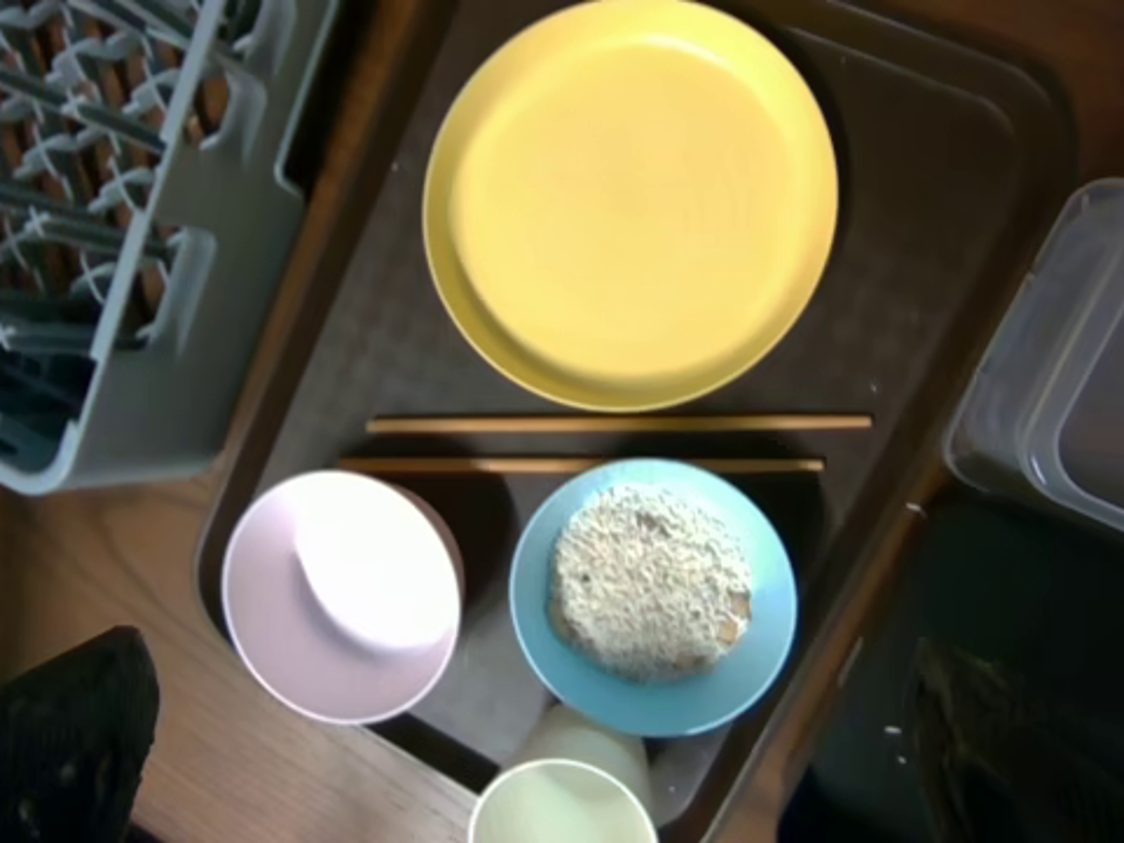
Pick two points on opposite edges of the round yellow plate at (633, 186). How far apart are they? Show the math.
True size ≈ 18.6 cm
Edge pixels: (425, 206), (834, 206)
Apparent size = 834 − 425 = 409 px
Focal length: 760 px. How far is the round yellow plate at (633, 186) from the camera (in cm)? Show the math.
Depth = focal length × true size / apparent size = 760 × 18.6 / 409 = 34.6 cm
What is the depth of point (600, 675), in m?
0.35
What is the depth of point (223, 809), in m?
0.43
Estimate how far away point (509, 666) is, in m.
0.39
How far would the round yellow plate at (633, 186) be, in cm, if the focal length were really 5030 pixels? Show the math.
Depth = focal length × true size / apparent size = 5030 × 18.6 / 409 = 228.7 cm
